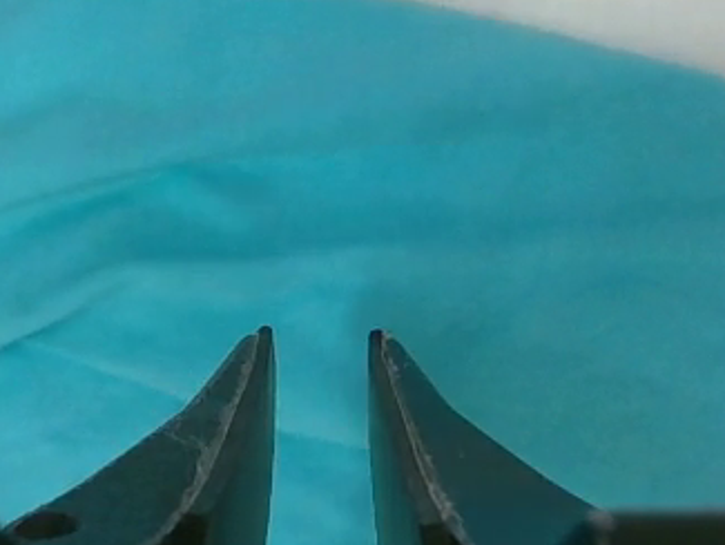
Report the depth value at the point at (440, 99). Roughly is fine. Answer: roughly 20 cm
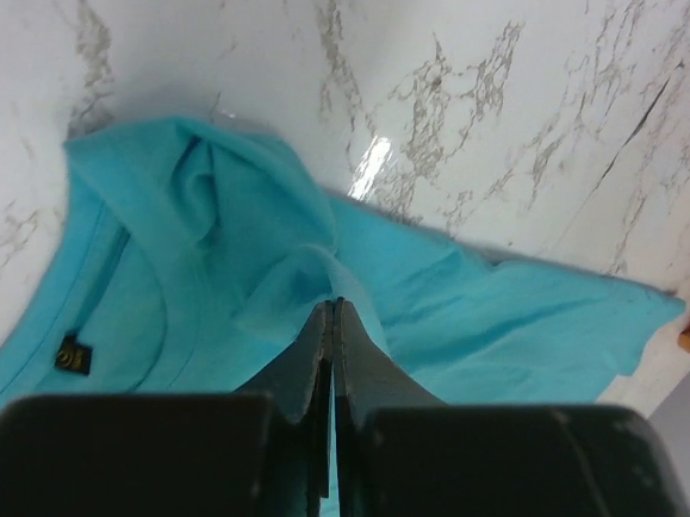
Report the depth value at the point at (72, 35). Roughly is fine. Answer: roughly 16 cm
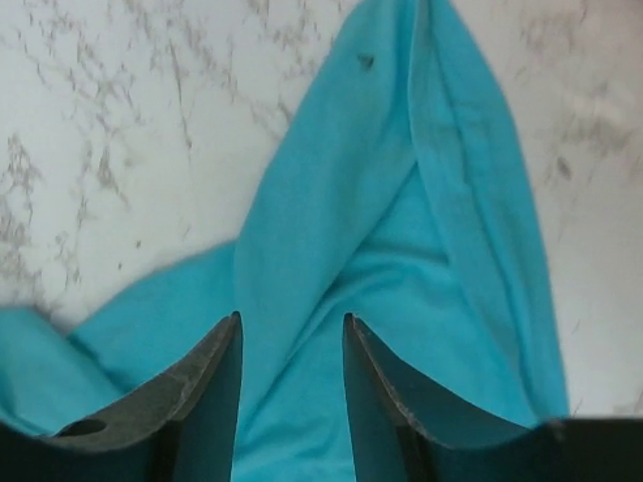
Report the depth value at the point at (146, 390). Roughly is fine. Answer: roughly 9 cm
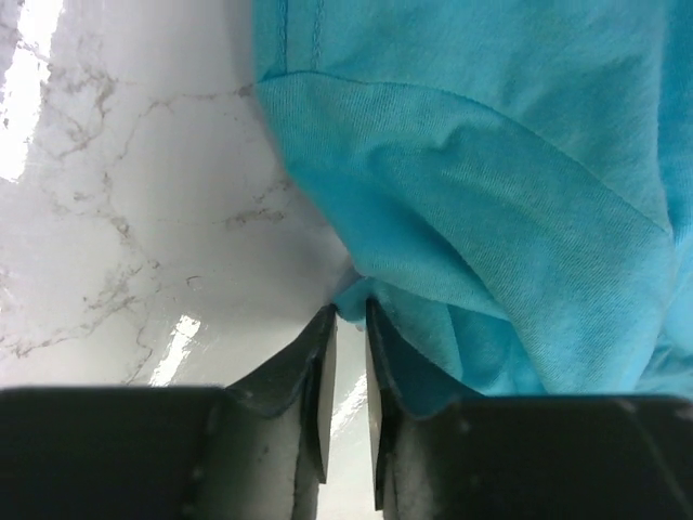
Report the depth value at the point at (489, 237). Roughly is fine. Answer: roughly 11 cm
